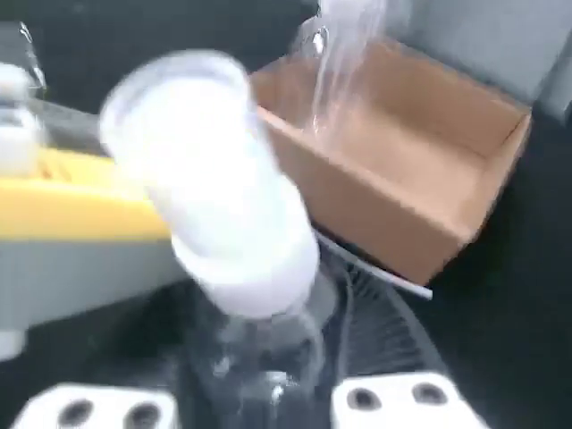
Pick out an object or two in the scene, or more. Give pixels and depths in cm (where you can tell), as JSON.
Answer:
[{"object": "clear bottle", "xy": [215, 206]}, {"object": "cardboard box", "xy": [401, 215], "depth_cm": 20.7}]

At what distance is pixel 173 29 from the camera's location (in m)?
0.385

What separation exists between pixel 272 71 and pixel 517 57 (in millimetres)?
357

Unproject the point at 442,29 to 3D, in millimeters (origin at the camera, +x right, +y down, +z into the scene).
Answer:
(203, -230, 515)

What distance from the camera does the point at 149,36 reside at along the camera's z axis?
0.370 m

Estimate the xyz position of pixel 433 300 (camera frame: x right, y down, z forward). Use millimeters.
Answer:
(86, 51, 230)

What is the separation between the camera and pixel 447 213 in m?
0.275

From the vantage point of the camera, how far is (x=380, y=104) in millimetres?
339

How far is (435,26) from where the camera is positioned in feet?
1.699

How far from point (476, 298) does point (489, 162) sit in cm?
12.0

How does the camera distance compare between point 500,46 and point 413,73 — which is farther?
point 500,46

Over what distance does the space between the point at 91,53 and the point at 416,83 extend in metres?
0.265

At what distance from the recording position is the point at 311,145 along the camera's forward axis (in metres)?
0.224

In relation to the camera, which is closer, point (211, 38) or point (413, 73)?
point (413, 73)

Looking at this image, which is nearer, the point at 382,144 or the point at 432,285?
the point at 432,285

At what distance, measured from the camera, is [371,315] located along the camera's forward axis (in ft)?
0.323

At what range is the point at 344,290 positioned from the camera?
0.110 metres

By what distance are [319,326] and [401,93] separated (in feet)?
0.874
